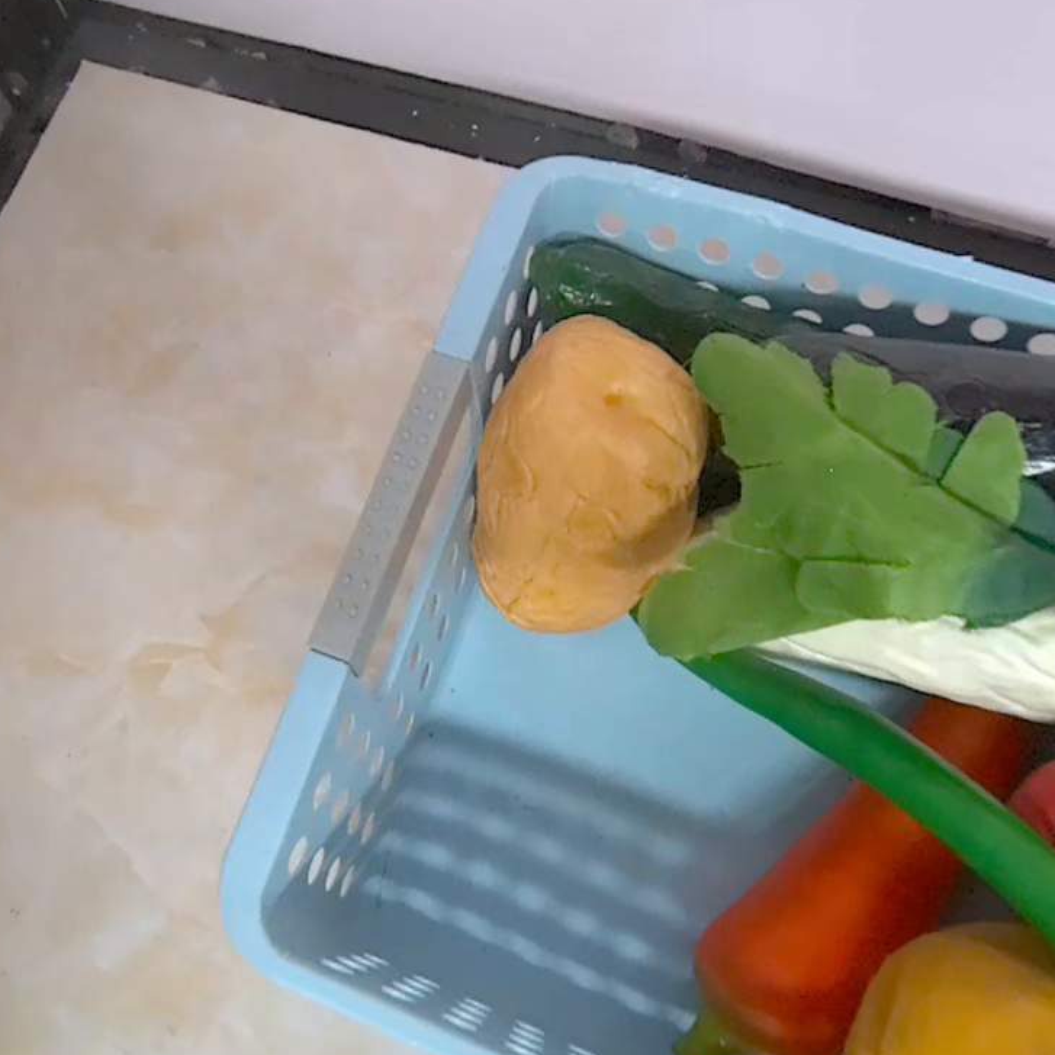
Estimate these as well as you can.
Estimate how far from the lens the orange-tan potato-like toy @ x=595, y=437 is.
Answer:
9.5 in
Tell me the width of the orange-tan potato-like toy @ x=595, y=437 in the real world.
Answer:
2.3 in
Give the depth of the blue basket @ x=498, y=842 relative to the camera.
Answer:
11.4 in
